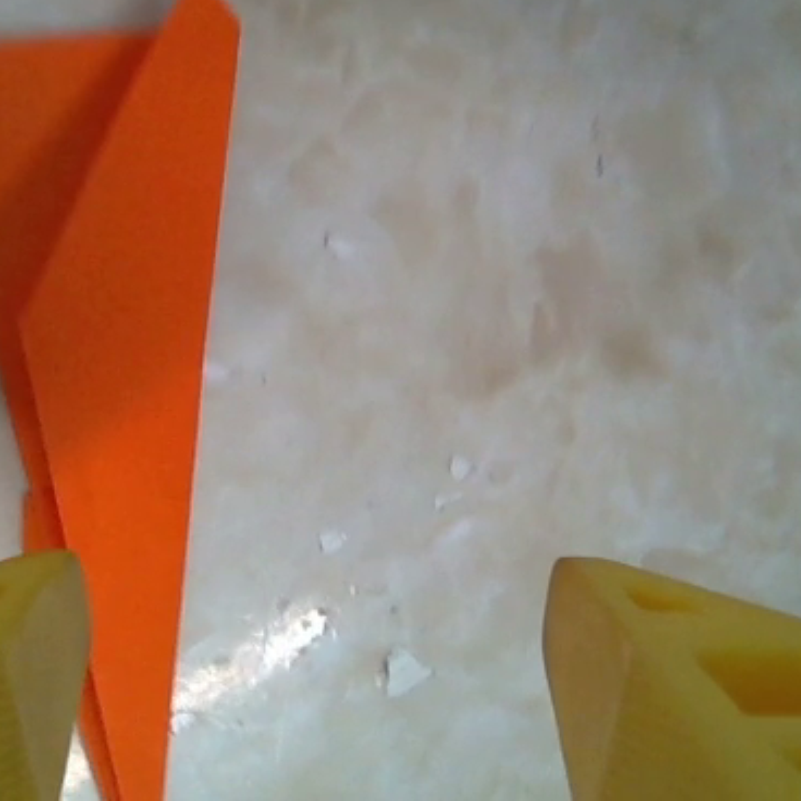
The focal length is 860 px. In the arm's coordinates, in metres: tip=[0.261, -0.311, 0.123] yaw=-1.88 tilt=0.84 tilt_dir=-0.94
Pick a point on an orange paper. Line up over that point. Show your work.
Orange paper: pixel (85, 142)
Spot straight below the gripper: (56, 529)
Gap right in the picture ≈ 0.005 m
Gap up in the picture ≈ 0.087 m
Picture right, in the arm's axes = (cos(yaw), sin(yaw)) = (cos(-1.88), sin(-1.88)) = (-0.304, -0.953)
Picture up, in the arm's axes = (-sin(yaw), cos(yaw)) = (0.953, -0.304)
Move = gap right × picture right + gap up × picture up = 0.005 × (-0.304, -0.953) + 0.087 × (0.953, -0.304) = (0.081, -0.031) m
Target = tip + move = (0.261, -0.311) + (0.081, -0.031) = (0.342, -0.342) m
Length of the move = √(0.081² + (-0.031)²) = 0.087 m
Lined up before the move (within 0.02 m)? 0.087 ≥ 0.02, so no
